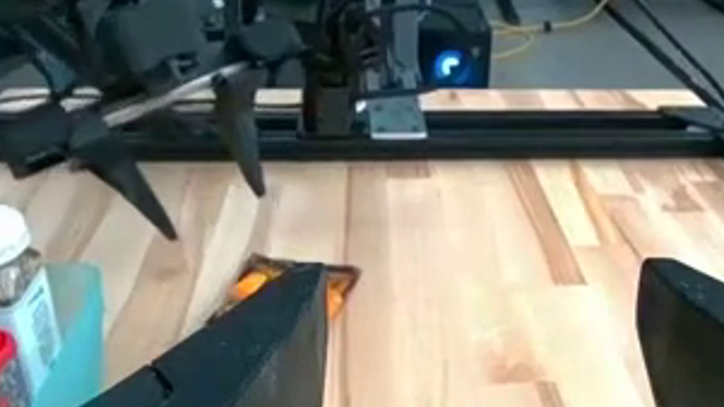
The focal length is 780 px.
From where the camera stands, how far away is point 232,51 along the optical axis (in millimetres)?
496

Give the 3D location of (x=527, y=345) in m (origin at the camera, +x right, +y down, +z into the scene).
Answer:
(0.103, 0.088, 0.481)

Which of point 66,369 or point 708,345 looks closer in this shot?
point 708,345

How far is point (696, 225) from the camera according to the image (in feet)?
1.99

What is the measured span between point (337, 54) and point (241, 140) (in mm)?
190

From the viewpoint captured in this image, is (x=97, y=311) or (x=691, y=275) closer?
(x=691, y=275)

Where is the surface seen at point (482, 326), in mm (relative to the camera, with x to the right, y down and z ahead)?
(78, 78, 499)

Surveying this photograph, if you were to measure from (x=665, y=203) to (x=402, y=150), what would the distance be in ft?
0.77

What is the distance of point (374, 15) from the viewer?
0.66 metres

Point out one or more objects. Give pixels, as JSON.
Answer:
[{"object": "packet", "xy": [337, 295]}]

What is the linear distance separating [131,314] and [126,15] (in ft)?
0.64

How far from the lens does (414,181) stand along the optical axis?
0.68 metres

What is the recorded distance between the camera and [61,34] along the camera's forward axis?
0.47m

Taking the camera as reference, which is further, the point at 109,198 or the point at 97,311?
the point at 109,198

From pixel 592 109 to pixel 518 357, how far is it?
404 millimetres

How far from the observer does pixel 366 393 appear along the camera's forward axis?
44.8cm

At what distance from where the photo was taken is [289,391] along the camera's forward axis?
0.09 metres

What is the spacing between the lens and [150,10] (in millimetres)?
429
